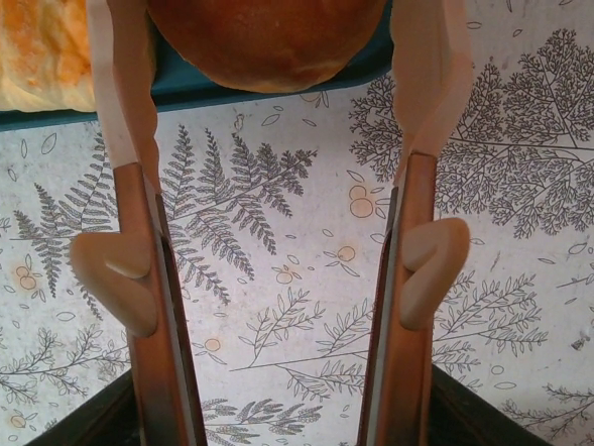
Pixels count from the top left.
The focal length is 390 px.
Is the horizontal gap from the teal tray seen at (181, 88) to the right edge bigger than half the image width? yes
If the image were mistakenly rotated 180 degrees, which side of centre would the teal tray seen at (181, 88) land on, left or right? right
